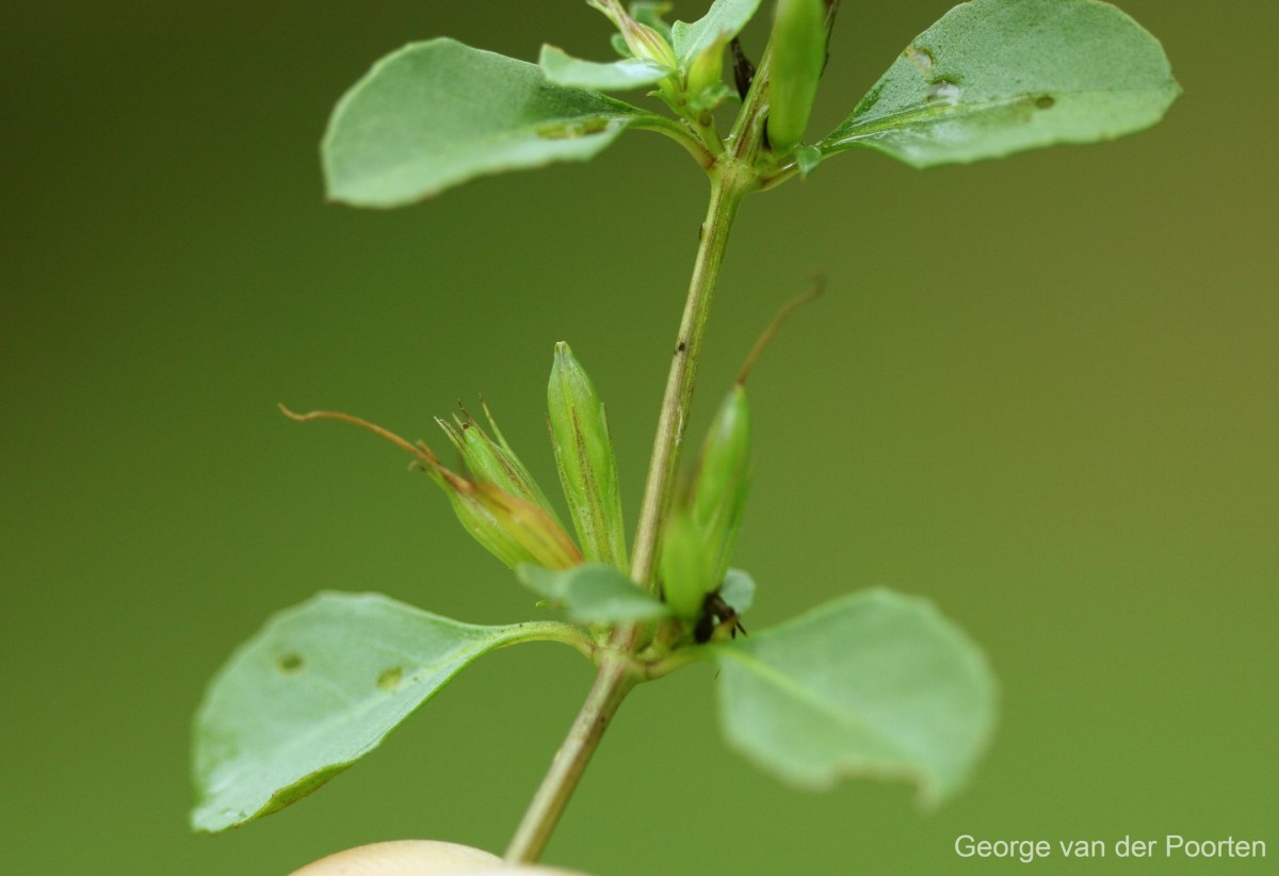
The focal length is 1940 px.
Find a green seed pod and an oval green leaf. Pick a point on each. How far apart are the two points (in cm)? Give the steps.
Green seed pod: pixel (584, 459), depth ≈ 11.0 cm
Oval green leaf: pixel (324, 696), depth ≈ 10.2 cm
Difference across the image ≈ 1.8 cm
Depth difference = 11.0 − 10.2 = 0.8 cm
Total distance = √(difference across the image² + depth difference²) = √(1.8² + 0.8²) = 2.0 cm
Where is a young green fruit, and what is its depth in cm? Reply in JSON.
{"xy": [708, 512], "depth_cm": 9.8}
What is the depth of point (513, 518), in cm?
10.5
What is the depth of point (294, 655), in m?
0.10
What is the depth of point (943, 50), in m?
0.11
